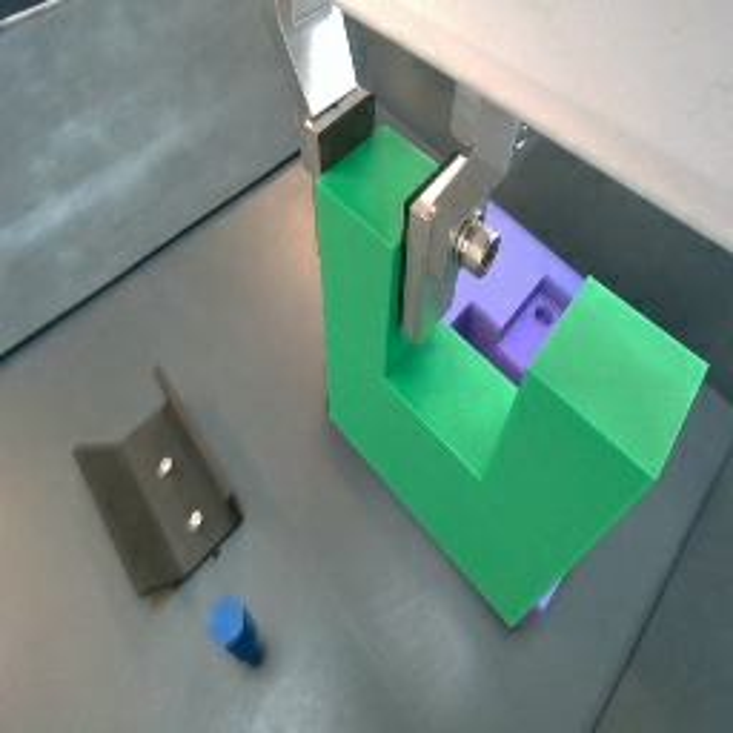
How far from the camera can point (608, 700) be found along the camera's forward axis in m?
0.334

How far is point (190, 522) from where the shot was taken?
37.4cm

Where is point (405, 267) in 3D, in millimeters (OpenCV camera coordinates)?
(13, -21, 129)

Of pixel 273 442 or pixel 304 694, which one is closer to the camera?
pixel 304 694

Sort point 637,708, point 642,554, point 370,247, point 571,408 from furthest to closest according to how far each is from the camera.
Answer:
point 642,554, point 637,708, point 370,247, point 571,408

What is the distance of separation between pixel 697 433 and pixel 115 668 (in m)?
0.538

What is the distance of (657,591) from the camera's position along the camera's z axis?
36.9cm

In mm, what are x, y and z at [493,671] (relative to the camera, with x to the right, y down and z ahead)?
(104, 176, 341)

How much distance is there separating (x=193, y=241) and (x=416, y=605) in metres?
0.390

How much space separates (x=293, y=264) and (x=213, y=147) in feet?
0.505

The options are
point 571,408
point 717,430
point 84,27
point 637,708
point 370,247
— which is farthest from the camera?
point 84,27

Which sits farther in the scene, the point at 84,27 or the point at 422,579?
the point at 84,27

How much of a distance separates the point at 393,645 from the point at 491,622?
8.0 cm

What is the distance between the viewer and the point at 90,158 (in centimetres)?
48.0

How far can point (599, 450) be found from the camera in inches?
3.84

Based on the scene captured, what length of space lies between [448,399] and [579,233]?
0.430 metres

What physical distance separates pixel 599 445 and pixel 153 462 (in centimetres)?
39.1

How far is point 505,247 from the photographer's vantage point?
0.457m

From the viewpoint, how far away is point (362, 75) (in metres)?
0.646

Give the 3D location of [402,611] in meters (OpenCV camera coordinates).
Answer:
(0.035, 0.148, 0.359)

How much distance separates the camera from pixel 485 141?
10.4 centimetres

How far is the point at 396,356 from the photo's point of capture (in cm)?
15.5

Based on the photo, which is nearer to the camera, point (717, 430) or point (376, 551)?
point (376, 551)
